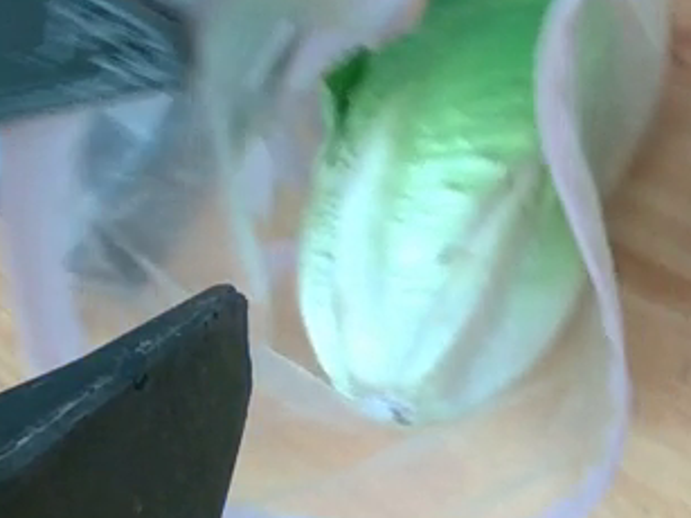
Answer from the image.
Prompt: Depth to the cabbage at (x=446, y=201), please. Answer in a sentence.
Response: The cabbage at (x=446, y=201) appears at a camera distance of 28.2 cm.

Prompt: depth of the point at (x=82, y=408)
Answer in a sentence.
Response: The point at (x=82, y=408) has a depth from the camera of 10.4 cm.

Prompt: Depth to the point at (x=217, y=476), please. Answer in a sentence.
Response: The camera sees the point at (x=217, y=476) at a depth of 14.1 cm.

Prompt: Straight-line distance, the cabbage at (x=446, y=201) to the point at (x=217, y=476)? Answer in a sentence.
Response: The 3D distance between the cabbage at (x=446, y=201) and the point at (x=217, y=476) comes to 15.5 cm.

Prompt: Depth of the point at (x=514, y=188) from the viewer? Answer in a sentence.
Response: The camera sees the point at (x=514, y=188) at a depth of 27.9 cm.

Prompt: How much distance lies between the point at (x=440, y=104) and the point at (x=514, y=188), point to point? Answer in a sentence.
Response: Between the point at (x=440, y=104) and the point at (x=514, y=188), the distance is 3.3 cm.

